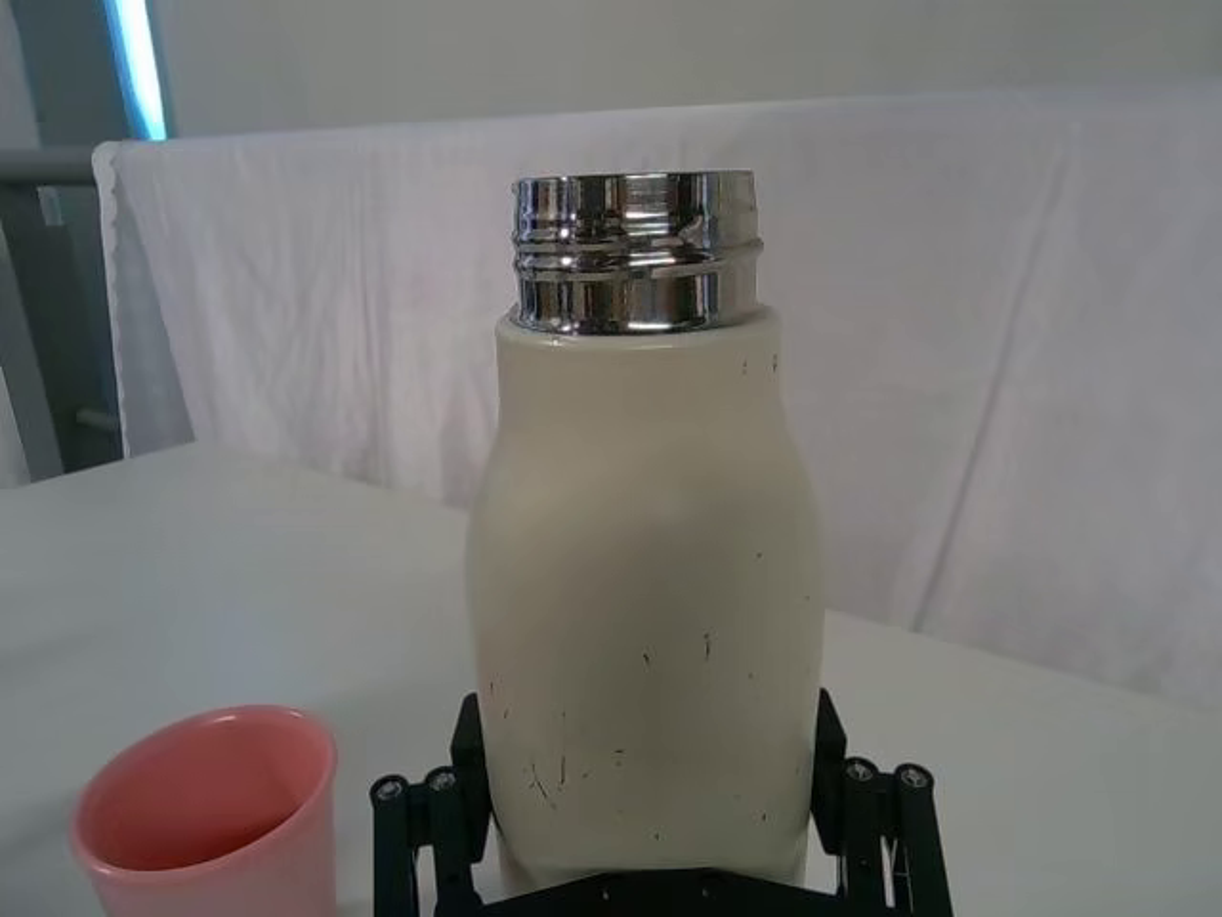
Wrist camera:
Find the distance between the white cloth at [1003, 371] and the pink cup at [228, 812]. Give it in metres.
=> 0.44 meters
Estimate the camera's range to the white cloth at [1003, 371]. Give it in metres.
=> 0.44 meters
